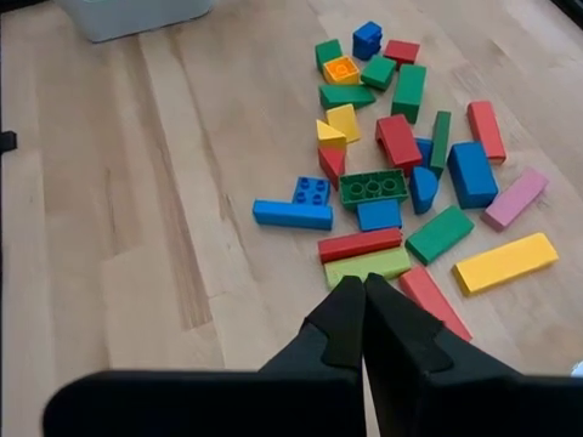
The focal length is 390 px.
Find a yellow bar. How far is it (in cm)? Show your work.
Location: (526, 255)
Edges: (458, 281), (551, 245)
Apparent size = sqrt((551 - 458)^2 + (281 - 245)^2) = 100 px
Actual size ≈ 9.3 cm
Distance from the camera = focal length * actual size / apparent size = 390 * 9.3 / 100 = 36.3 cm
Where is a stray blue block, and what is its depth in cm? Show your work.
Location: (475, 183)
Edges: (460, 143), (482, 206)
Apparent size = sqrt((482 - 460)^2 + (206 - 143)^2) = 67 px
Actual size ≈ 6.6 cm
Distance from the camera = focal length * actual size / apparent size = 390 * 6.6 / 67 = 38.4 cm
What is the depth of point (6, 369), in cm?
34.1
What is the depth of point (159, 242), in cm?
39.1
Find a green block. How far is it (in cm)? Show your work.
Location: (451, 225)
Edges: (428, 221), (449, 248)
Apparent size = sqrt((449 - 428)^2 + (248 - 221)^2) = 34 px
Actual size ≈ 3.1 cm
Distance from the camera = focal length * actual size / apparent size = 390 * 3.1 / 34 = 35.6 cm
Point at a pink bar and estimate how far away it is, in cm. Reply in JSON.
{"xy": [513, 200], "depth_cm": 37.7}
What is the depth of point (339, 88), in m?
0.451
